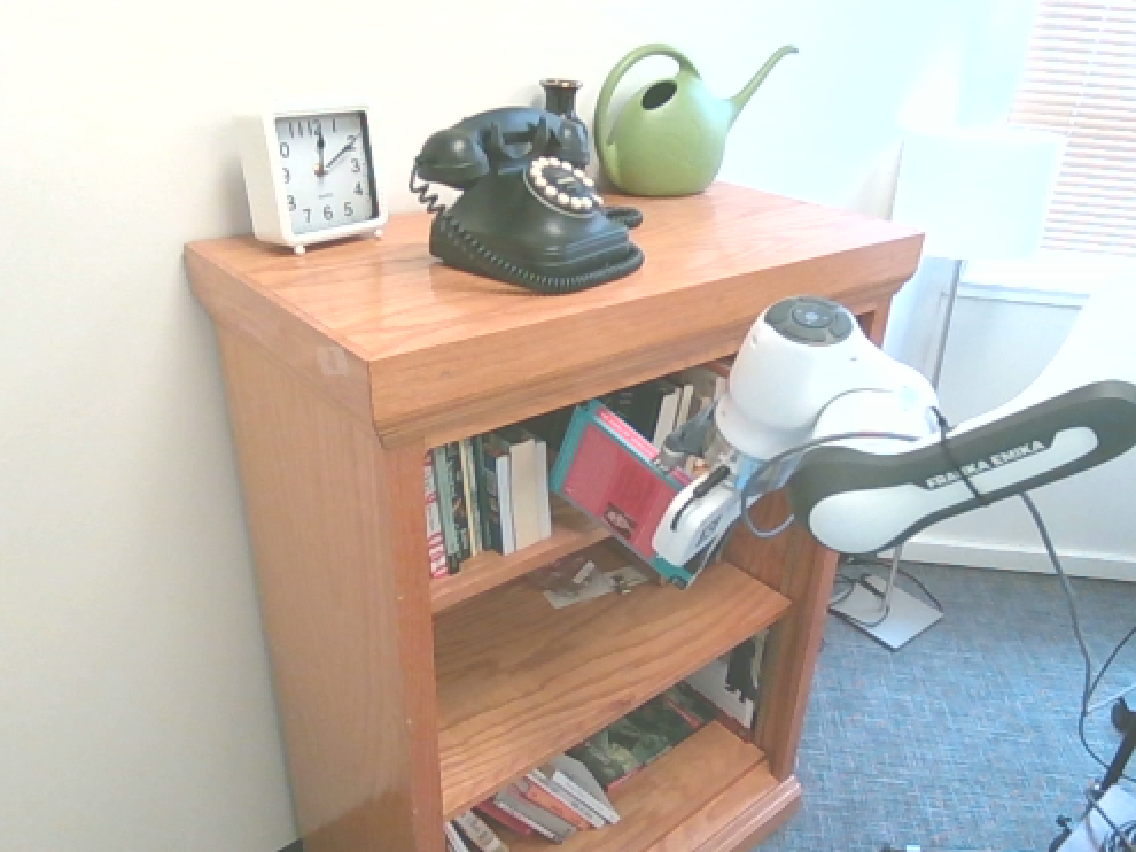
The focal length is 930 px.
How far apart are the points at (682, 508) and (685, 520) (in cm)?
1.9
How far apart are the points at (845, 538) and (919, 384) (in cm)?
15.3
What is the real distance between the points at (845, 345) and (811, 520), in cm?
14.1
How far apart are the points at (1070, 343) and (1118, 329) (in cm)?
3.1
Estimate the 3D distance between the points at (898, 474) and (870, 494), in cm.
2.6
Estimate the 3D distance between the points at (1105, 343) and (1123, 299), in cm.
3.4
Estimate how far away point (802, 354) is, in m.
0.73
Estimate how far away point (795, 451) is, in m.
0.81
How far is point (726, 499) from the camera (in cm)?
84.4
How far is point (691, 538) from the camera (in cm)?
83.9
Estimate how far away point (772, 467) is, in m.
0.82
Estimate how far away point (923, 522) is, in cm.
69.1
